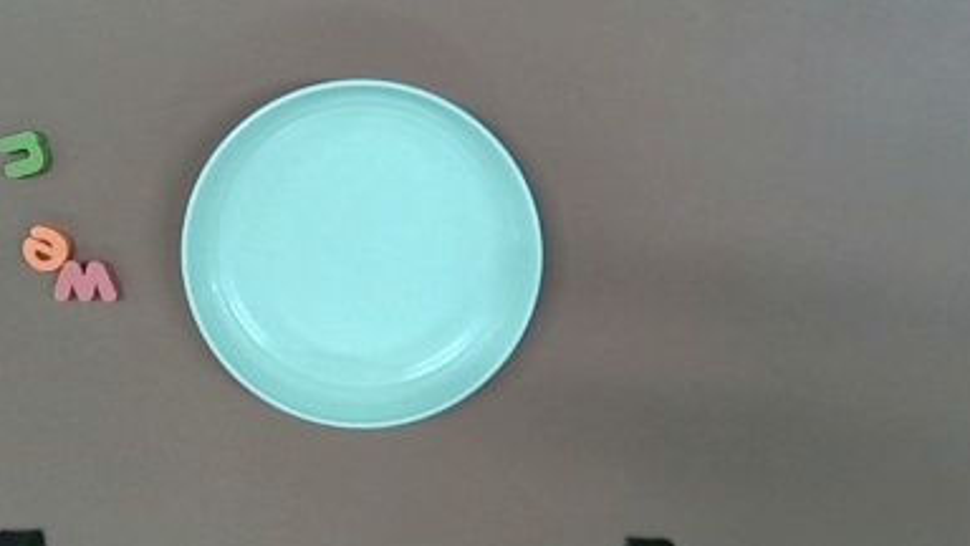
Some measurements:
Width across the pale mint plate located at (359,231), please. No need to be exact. roughly 8 inches
